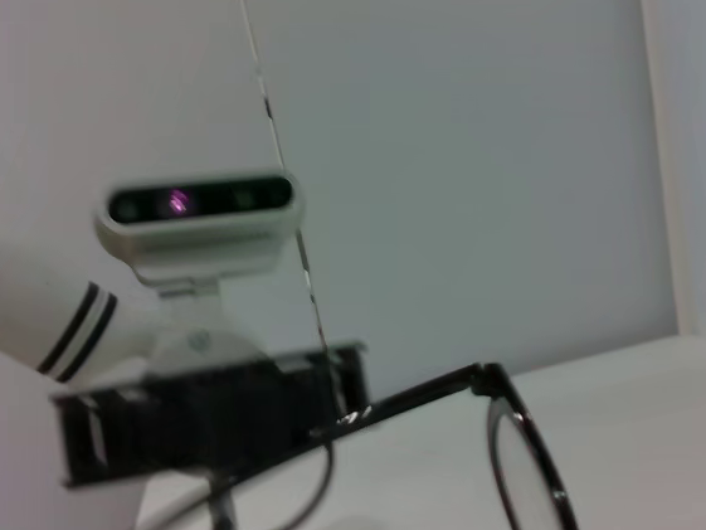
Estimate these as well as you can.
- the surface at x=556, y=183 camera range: 89.3cm
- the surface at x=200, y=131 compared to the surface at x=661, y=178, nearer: the surface at x=200, y=131
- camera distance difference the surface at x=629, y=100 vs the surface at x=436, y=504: 24.3cm
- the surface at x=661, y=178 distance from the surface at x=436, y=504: 50.4cm
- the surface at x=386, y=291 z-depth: 87.7cm
